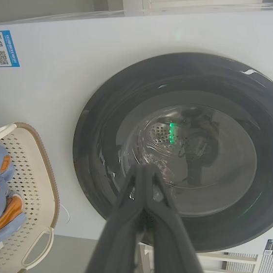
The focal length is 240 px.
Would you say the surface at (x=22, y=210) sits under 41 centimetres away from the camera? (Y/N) N.
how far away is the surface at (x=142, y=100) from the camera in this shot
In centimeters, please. 43.0 centimetres.
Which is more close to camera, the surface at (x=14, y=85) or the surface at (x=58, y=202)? The surface at (x=14, y=85).
